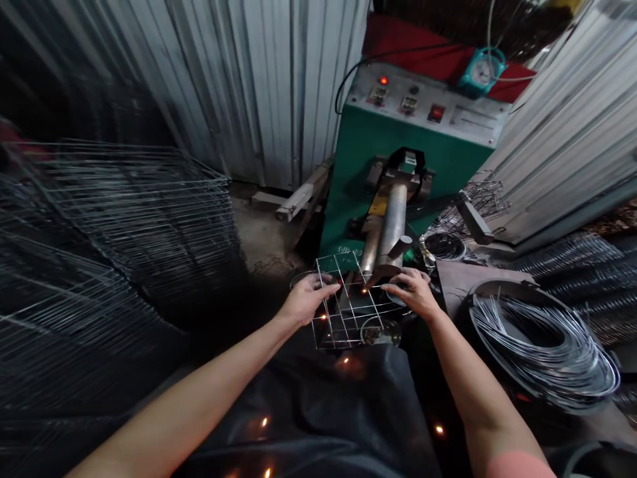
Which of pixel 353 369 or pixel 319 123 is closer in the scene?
pixel 353 369

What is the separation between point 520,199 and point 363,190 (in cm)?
125.6

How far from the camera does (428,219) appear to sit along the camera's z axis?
60.6 centimetres

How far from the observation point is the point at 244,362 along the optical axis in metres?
0.30

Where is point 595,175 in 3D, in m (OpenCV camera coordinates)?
(1.499, -0.478, 0.810)

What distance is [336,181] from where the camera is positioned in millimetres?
599

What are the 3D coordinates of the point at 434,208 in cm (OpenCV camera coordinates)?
(33.9, -12.3, 56.4)

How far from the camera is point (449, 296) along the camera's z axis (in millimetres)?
600

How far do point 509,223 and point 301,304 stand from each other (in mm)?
1743

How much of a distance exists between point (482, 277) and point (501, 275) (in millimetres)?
121

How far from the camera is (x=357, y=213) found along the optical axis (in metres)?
0.67

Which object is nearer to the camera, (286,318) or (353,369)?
(286,318)

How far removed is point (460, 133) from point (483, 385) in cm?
61.2

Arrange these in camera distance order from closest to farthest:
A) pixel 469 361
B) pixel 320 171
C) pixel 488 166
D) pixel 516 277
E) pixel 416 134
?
1. pixel 469 361
2. pixel 416 134
3. pixel 320 171
4. pixel 516 277
5. pixel 488 166

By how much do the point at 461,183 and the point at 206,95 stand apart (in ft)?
4.03

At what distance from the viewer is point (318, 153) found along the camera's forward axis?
3.886 feet

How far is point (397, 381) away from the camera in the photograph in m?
0.40

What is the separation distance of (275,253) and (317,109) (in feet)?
3.18

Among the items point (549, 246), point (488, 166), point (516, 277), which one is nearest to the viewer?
point (516, 277)

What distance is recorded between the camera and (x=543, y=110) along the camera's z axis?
665 mm

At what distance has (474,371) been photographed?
10.24 inches

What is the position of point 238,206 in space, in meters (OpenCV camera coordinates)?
(-0.504, -0.287, 1.610)
